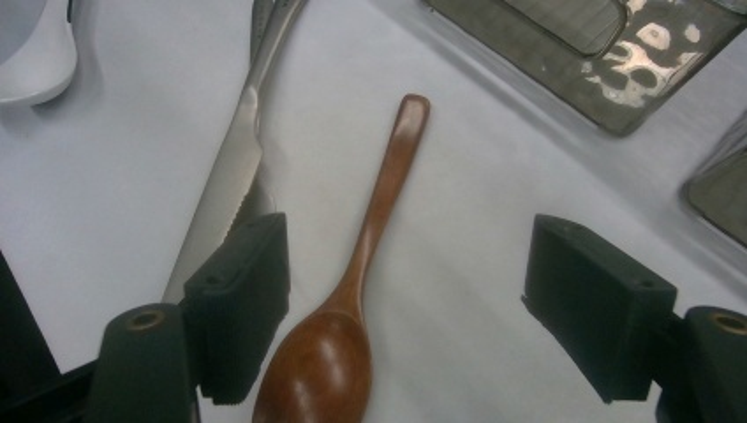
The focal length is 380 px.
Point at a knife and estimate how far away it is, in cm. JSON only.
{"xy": [240, 154], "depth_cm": 18.2}
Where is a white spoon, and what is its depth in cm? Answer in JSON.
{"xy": [37, 71], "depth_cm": 21.1}
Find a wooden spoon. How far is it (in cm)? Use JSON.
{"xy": [314, 388], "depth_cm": 14.1}
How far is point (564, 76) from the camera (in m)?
0.192
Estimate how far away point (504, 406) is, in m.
0.153
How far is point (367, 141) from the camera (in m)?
0.201
